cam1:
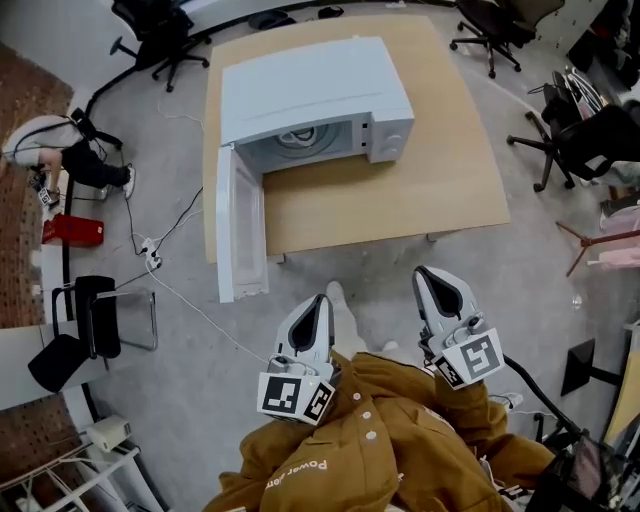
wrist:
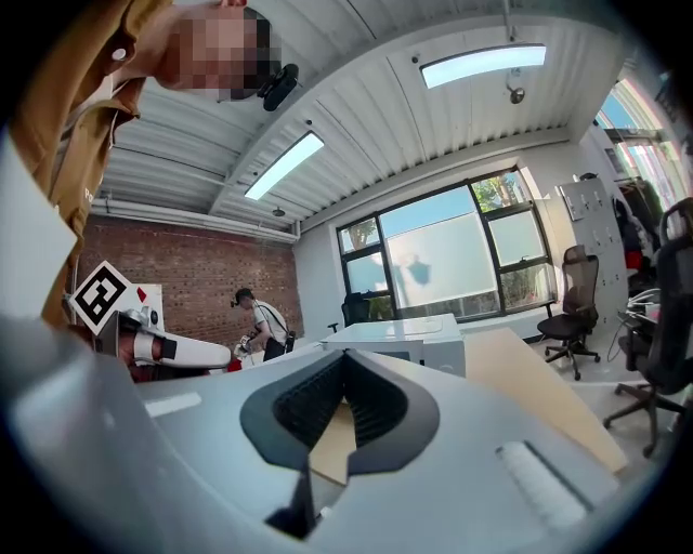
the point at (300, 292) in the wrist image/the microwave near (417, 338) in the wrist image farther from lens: the point at (300, 292) in the wrist image
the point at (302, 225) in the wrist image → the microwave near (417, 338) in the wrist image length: 3.51 metres
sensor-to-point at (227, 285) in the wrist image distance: 2.41 metres
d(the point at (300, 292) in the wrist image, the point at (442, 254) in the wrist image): 2.92 metres
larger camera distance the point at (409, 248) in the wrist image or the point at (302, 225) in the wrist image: the point at (302, 225) in the wrist image
